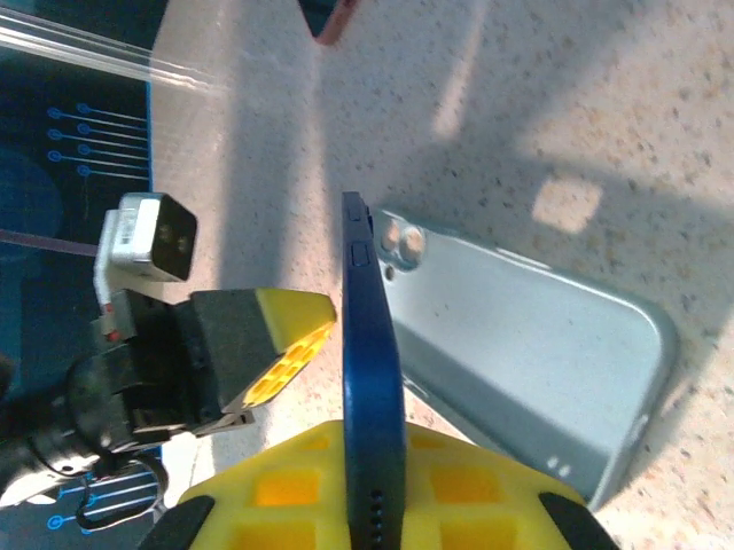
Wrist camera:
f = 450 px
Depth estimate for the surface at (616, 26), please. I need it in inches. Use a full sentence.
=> Looking through the camera, the surface at (616, 26) is about 5.5 inches away.
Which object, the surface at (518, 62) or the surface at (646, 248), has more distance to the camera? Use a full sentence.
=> Between the surface at (518, 62) and the surface at (646, 248), the more distant from the lens is the surface at (518, 62).
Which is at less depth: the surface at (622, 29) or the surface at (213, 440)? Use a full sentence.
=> Weighing the surface at (622, 29) against the surface at (213, 440) for camera distance, the nearer is the surface at (622, 29).
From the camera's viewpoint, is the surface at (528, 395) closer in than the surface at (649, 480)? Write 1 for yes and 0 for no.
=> 0
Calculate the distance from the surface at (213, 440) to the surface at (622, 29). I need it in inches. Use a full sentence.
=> The Euclidean distance from the surface at (213, 440) to the surface at (622, 29) measures 18.2 inches.
